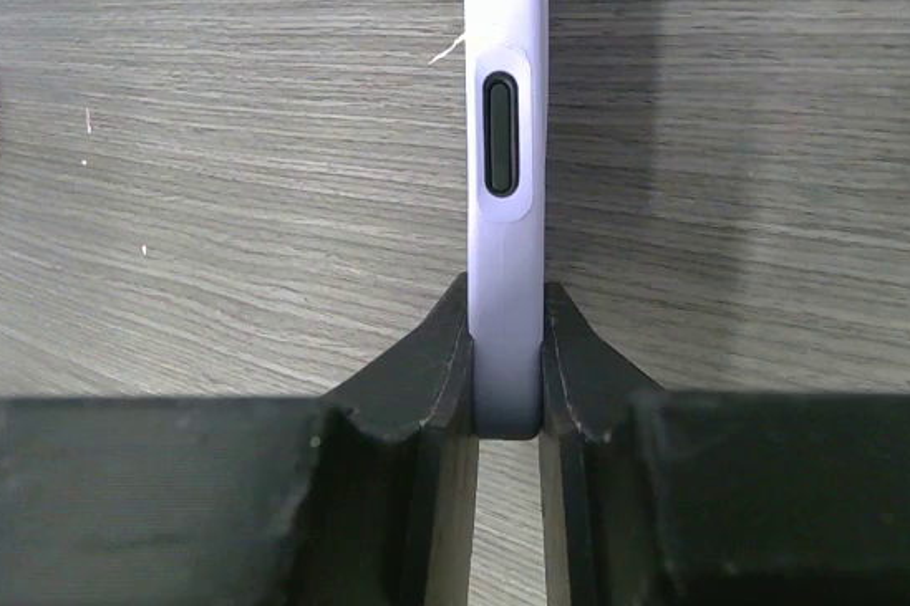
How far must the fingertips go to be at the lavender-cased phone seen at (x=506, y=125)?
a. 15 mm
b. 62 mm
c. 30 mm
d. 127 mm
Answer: b. 62 mm
